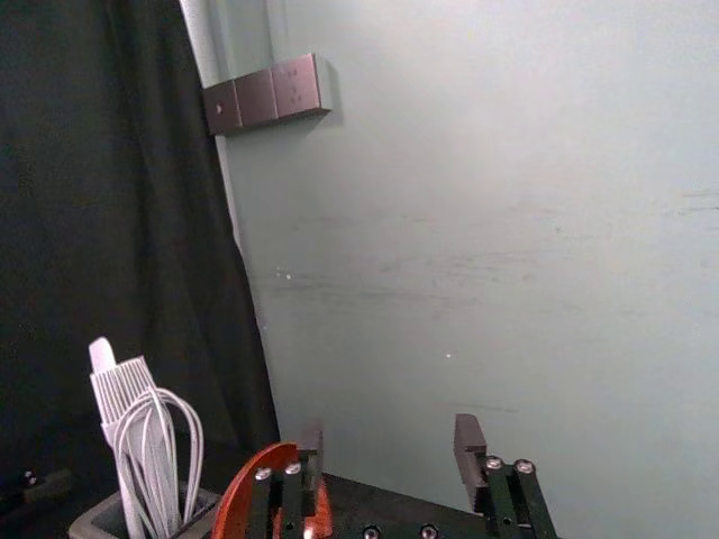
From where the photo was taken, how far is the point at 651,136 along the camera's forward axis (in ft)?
1.800

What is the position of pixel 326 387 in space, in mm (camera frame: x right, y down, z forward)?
(-66, 241, 904)

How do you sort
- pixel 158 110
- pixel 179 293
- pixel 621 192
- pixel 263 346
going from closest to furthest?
1. pixel 621 192
2. pixel 158 110
3. pixel 179 293
4. pixel 263 346

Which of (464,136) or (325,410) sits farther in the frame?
(325,410)

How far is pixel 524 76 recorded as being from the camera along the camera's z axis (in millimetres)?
603

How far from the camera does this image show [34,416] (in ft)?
2.335

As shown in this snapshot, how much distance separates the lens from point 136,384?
10.59 inches

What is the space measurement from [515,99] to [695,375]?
445 mm

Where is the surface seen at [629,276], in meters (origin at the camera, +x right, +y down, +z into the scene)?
(0.367, 0.009, 0.595)

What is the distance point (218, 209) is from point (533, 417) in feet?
2.227

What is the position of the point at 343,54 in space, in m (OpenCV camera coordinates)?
(-0.025, -0.353, 0.720)

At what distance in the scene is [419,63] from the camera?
0.665 m

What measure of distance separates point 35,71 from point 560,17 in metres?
0.769

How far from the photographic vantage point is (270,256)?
89.7 cm

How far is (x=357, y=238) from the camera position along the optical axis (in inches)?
31.03

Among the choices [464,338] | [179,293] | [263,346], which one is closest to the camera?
[464,338]

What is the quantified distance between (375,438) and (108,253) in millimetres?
605

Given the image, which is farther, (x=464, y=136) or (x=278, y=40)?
(x=278, y=40)

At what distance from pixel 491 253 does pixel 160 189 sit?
0.603m

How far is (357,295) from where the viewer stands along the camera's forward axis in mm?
816

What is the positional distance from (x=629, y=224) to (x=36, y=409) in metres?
0.940

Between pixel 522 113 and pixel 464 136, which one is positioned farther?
pixel 464 136

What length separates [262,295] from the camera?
3.056 feet
